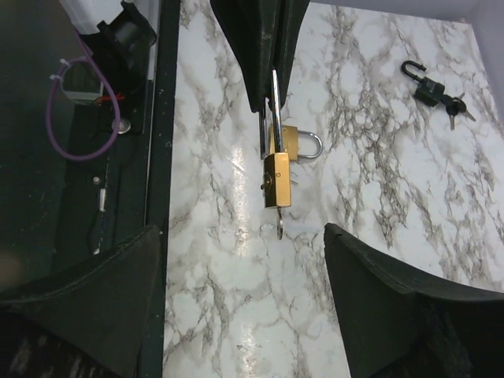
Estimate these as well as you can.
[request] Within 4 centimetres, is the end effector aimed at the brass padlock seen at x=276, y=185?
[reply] yes
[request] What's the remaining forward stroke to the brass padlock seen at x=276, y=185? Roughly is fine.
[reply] 2 centimetres
